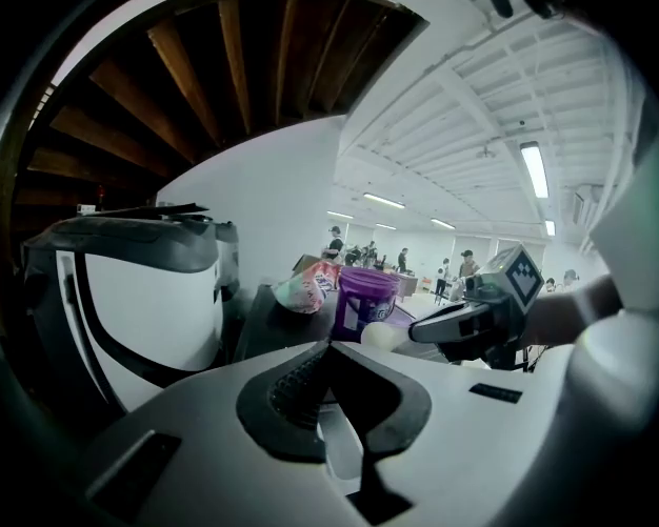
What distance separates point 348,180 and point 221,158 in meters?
2.88

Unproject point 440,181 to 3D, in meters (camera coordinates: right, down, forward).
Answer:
(2.169, -1.602, 2.551)

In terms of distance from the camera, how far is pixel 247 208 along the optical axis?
1362 millimetres

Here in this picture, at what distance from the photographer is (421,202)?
3.75 metres

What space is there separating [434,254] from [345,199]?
3.46m

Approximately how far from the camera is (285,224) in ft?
5.01

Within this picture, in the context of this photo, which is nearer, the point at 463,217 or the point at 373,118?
the point at 373,118

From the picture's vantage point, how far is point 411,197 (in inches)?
142.75

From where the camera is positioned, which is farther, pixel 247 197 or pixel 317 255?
pixel 317 255

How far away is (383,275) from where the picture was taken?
1.578ft

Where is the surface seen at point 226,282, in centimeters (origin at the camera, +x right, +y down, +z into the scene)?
(-70.7, 13.1, 98.2)

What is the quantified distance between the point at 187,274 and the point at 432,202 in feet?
15.39

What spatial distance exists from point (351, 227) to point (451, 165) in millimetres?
3342

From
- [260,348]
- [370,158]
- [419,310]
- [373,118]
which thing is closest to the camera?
[260,348]

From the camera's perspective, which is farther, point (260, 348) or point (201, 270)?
point (201, 270)

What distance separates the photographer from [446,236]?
184.28 inches

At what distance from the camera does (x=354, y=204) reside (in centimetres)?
460.2

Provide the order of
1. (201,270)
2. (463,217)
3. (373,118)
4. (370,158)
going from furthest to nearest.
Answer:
1. (463,217)
2. (370,158)
3. (373,118)
4. (201,270)

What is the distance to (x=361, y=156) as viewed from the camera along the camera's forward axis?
217.5 cm

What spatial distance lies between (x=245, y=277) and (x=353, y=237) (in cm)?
407.1

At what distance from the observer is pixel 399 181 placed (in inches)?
116.39

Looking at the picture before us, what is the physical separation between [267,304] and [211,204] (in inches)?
52.77

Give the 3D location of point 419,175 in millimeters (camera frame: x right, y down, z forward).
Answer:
(1718, -1686, 2584)
